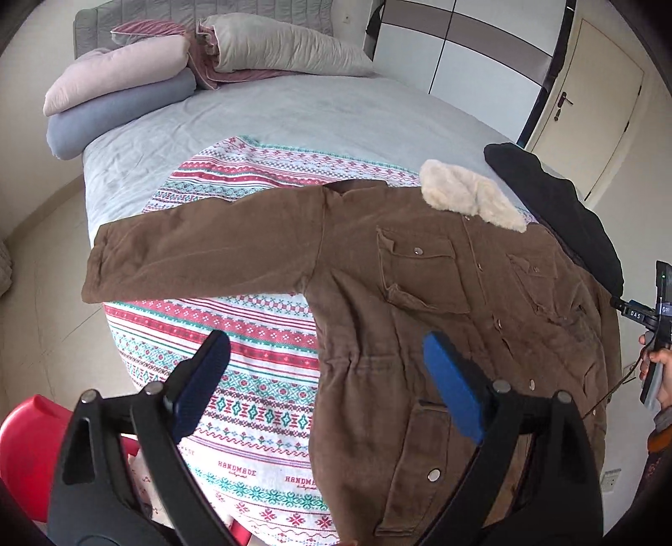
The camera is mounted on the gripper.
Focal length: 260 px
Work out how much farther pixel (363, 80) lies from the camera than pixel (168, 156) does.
approximately 63.0 centimeters
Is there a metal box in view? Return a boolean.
false
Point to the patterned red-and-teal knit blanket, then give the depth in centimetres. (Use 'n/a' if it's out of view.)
(261, 378), 25.2 centimeters
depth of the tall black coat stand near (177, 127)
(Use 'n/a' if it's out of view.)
n/a
